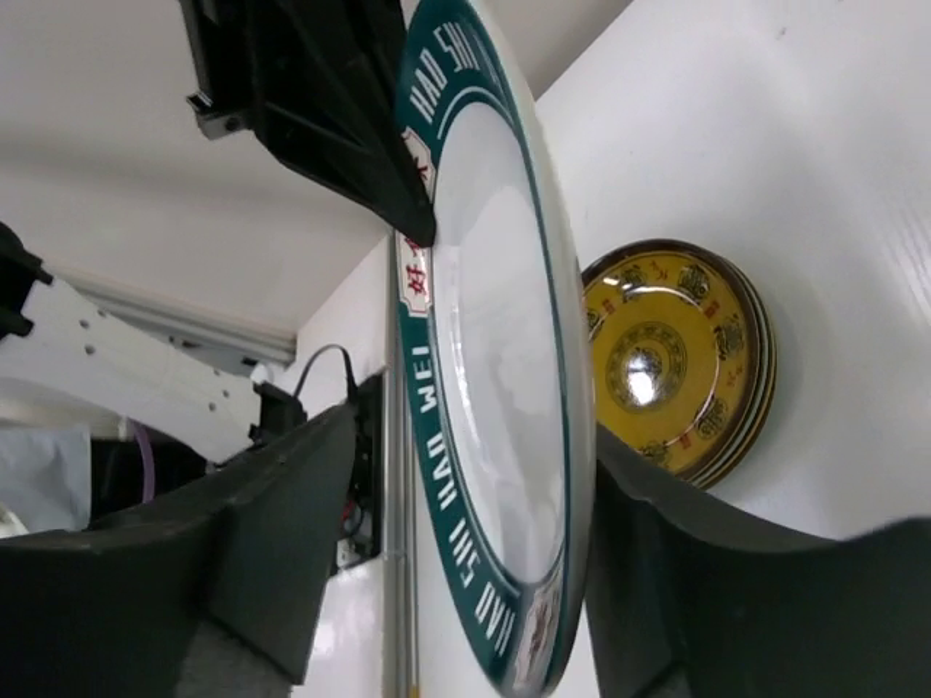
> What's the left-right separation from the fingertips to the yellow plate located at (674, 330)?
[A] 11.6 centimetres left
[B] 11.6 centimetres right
B
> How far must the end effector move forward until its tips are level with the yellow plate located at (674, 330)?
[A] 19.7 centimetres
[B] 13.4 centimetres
B
